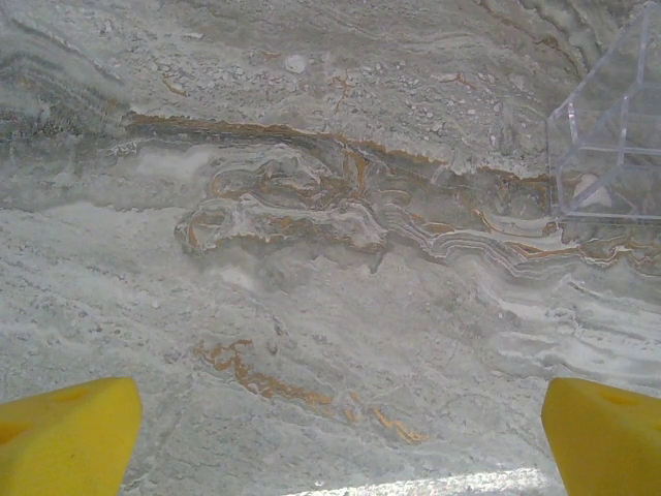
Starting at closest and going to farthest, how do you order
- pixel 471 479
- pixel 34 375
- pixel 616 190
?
pixel 34 375 < pixel 471 479 < pixel 616 190

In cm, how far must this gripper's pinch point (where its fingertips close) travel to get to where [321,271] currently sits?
11.5

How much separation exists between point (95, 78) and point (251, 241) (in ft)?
0.367

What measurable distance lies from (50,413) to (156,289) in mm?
126

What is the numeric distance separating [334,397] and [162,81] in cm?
18.0

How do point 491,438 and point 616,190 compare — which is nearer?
point 491,438

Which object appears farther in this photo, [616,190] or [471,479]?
[616,190]

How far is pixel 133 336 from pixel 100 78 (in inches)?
5.04

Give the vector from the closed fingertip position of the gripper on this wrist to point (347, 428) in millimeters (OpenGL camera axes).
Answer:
(5, -54, -107)

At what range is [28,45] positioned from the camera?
0.641 ft

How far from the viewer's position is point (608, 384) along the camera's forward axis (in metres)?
0.221

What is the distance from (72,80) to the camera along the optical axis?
19.7 centimetres

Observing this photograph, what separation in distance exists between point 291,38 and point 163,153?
9.0cm

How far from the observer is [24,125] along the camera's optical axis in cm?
19.2

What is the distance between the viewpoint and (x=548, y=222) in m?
0.224

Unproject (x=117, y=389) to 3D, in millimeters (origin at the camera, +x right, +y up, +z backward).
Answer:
(-47, -30, -86)

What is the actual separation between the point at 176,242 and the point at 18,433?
13.5cm

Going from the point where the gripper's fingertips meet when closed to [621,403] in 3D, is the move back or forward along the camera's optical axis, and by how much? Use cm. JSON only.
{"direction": "back", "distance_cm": 1.7}

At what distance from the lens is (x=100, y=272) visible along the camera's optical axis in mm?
191

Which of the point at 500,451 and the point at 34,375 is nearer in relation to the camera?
the point at 34,375

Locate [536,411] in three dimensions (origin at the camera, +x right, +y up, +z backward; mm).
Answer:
(107, -87, -214)

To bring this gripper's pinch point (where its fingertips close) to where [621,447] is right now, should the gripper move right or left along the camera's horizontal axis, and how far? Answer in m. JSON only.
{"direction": "right", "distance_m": 0.048}

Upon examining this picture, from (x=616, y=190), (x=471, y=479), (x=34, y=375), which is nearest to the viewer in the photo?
(x=34, y=375)

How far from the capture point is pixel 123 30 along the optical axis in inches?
7.97

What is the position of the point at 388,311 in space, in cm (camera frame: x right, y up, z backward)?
(2.7, -3.2, -20.8)

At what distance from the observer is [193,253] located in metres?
0.197

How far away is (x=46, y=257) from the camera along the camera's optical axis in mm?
188
